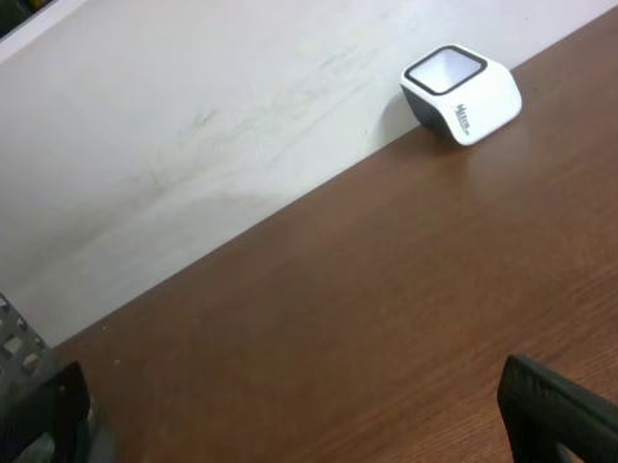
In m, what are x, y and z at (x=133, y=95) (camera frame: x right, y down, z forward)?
(-0.234, -0.181, 0.548)

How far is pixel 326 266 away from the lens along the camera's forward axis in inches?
17.86

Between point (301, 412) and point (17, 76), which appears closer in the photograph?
point (301, 412)

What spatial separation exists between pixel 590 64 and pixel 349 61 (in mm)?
290

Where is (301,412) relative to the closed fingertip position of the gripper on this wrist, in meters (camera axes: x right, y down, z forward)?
(-0.002, 0.103, 0.219)

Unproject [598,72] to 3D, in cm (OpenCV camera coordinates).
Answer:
(32.8, -18.0, 47.9)

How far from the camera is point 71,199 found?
59.5cm

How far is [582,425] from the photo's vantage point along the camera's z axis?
0.07 metres

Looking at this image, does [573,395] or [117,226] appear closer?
[573,395]

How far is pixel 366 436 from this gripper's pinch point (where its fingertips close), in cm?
20.8

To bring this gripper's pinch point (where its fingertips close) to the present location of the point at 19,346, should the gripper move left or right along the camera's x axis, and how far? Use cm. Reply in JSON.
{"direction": "left", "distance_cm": 25.3}

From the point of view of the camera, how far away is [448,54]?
531 millimetres

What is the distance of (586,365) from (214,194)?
505 millimetres

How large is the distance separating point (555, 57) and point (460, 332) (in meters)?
0.46

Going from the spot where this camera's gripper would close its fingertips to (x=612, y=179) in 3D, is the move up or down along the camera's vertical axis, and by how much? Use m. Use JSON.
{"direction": "up", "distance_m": 0.076}

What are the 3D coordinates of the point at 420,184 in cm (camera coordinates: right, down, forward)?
(12.9, -5.5, 49.0)

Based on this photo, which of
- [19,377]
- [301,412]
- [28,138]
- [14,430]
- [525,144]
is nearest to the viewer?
[14,430]

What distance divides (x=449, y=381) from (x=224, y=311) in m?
0.29

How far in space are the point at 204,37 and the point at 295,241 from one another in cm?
28.6

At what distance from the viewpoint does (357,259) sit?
1.433 feet

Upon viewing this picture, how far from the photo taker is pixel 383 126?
0.62 m

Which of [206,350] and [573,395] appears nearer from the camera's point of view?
[573,395]

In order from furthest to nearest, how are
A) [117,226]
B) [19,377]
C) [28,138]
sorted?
[117,226]
[28,138]
[19,377]

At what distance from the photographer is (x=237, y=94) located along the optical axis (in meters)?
0.57

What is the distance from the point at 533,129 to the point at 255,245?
0.37m

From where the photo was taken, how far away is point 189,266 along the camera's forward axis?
649mm

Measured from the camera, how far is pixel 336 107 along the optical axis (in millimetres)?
596
